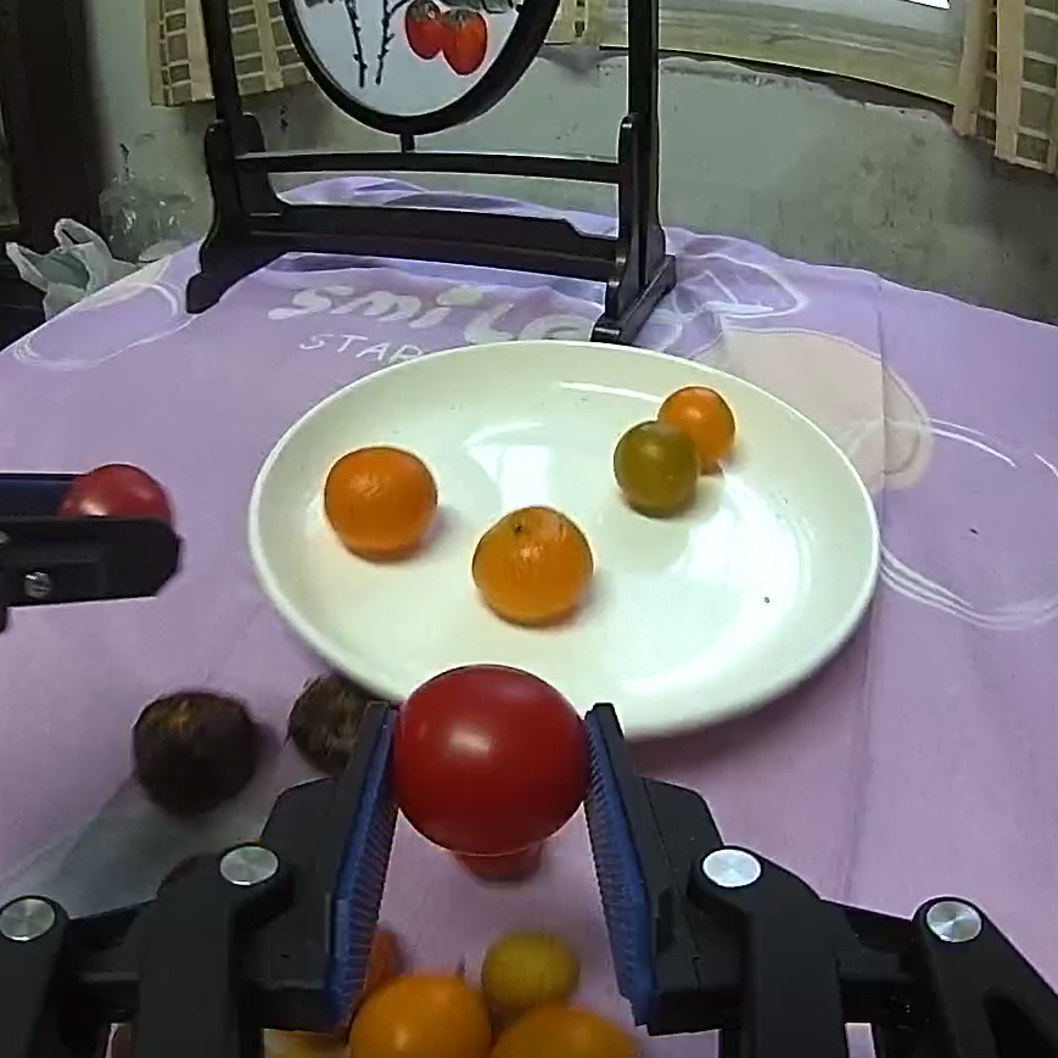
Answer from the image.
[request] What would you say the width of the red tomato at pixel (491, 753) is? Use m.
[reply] ~0.029 m
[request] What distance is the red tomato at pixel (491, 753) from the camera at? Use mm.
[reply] ~102 mm
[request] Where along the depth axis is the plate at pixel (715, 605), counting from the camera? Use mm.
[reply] ~284 mm
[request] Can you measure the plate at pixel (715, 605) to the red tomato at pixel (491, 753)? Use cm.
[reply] ~20.2 cm
